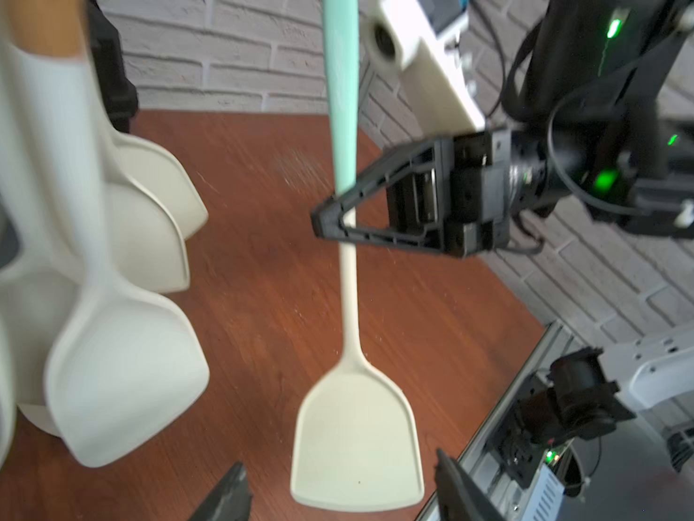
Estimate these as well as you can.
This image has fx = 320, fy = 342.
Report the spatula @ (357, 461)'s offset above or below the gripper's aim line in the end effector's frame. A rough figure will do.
The up/down move of the end effector in its own frame that lines it up with the spatula @ (357, 461) is 12 cm down.

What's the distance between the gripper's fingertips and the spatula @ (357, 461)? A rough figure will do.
The gap between the jaw tips and the spatula @ (357, 461) is about 15 cm.

